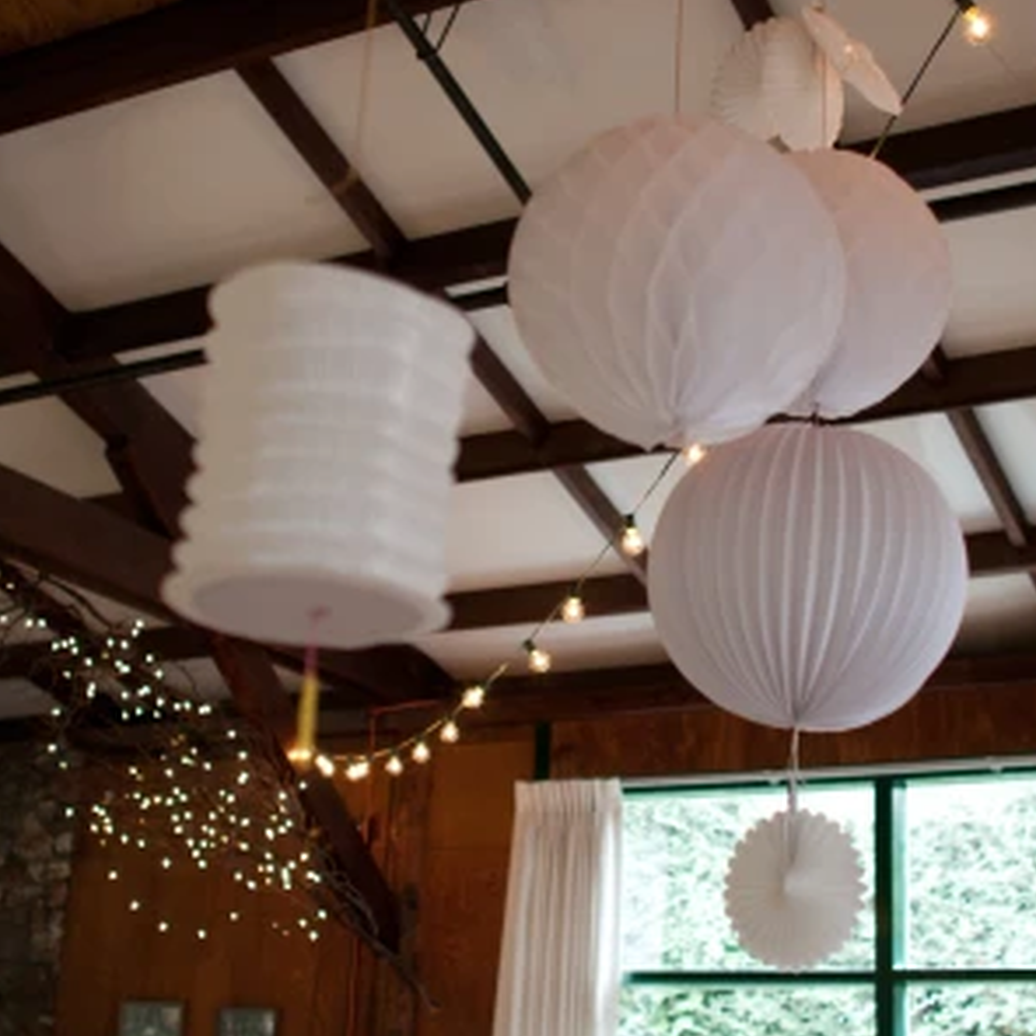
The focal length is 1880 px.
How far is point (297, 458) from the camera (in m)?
1.509
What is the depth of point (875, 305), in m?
2.633
